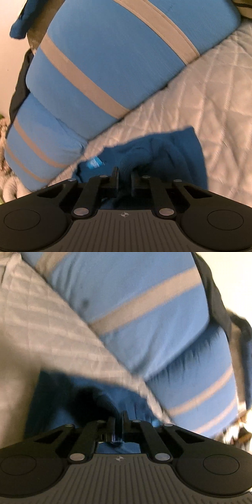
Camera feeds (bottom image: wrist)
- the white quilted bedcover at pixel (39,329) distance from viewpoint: 20.2 centimeters
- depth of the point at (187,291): 27.6 centimeters
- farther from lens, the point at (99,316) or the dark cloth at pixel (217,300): the dark cloth at pixel (217,300)
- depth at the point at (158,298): 27.1 centimeters
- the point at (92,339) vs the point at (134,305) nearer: the point at (134,305)
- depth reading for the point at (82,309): 28.2 centimeters
